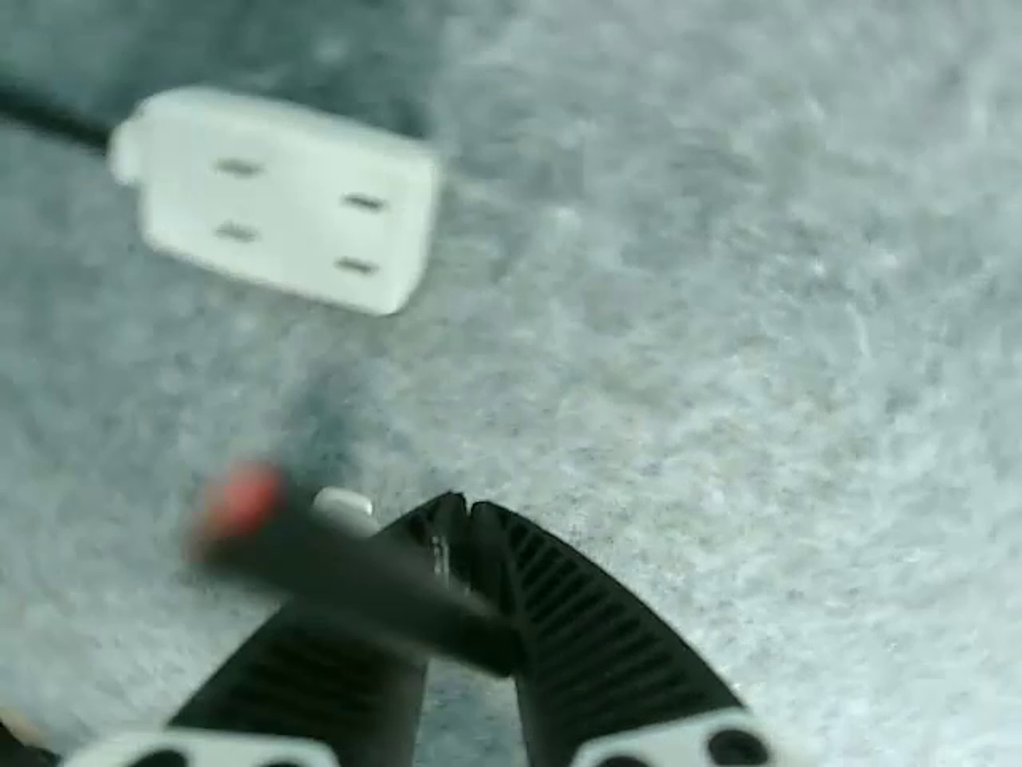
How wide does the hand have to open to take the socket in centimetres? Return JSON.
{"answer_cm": 3.3}

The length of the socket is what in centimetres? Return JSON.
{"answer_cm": 5.9}

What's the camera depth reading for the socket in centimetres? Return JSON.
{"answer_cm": 12.5}

